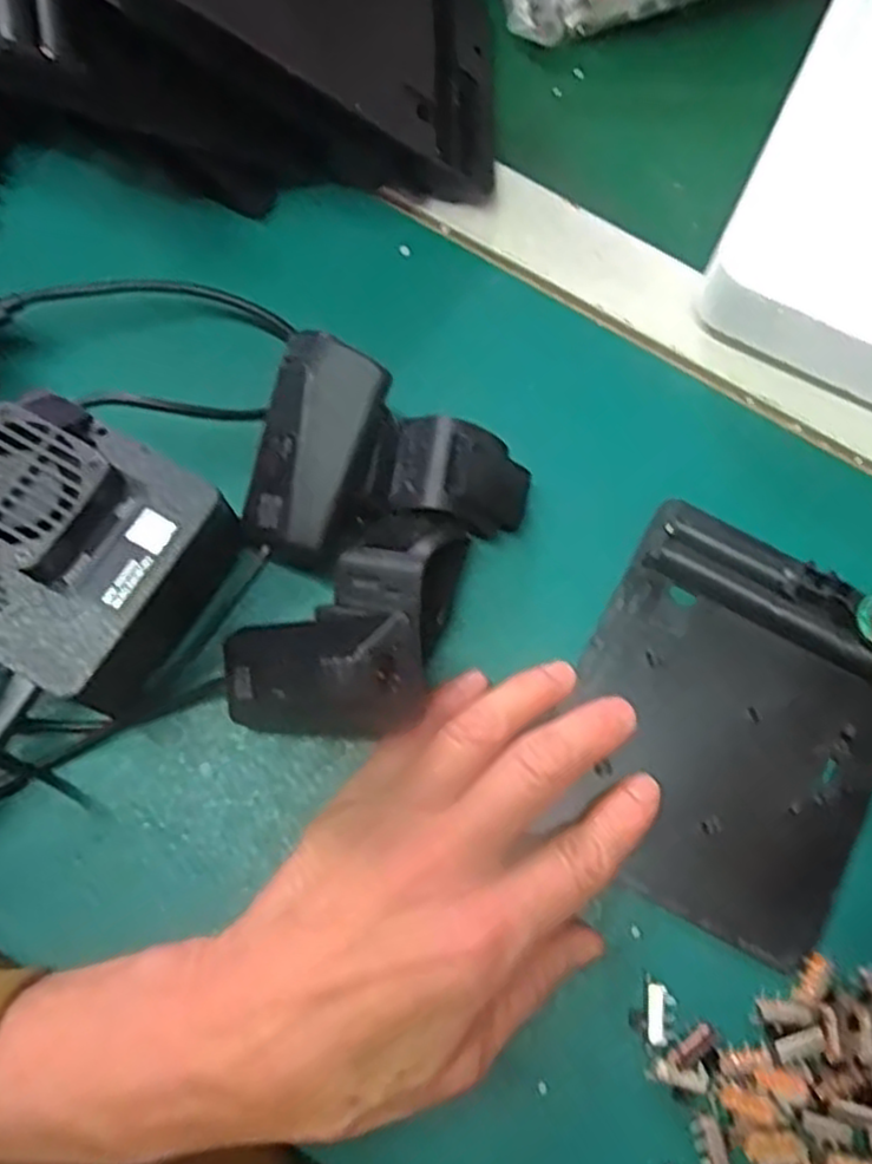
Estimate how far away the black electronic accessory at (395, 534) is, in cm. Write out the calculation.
Edges: (347, 344), (253, 731)
True size ≈ 12.6 cm
Size in pixels = √((347 - 253)² + (731 - 344)²) = 398 px
Focal length ≈ 840 px
Distance = focal length × true size / size in pixels = 840 × 12.6 / 398 = 26.6 cm
